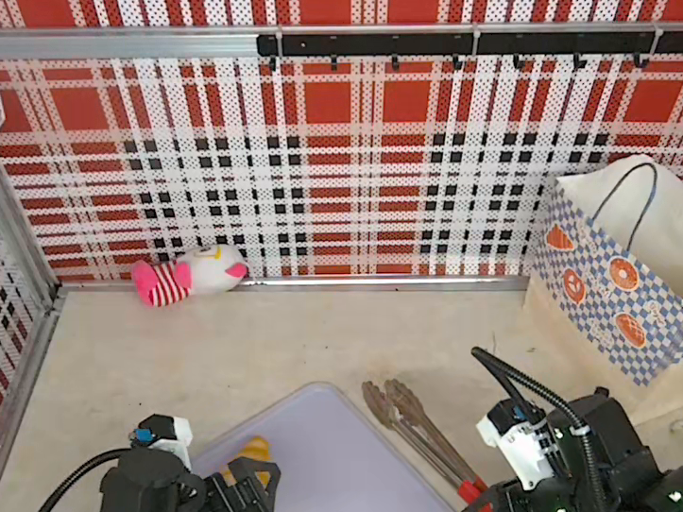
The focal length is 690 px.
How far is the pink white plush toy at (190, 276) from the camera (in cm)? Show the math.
Endpoints: (134, 288), (246, 264)
Real size: about 18.7 cm
Size in pixels = sqrt((246 - 134)^2 + (288 - 264)^2) = 115 px
Depth = focal length * real size / size in pixels = 690 * 18.7 / 115 = 112.2 cm
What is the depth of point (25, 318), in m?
1.220
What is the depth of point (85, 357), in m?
1.150
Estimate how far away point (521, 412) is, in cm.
69.6
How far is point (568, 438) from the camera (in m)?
0.617
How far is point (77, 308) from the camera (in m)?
1.223
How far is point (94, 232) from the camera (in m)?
1.190
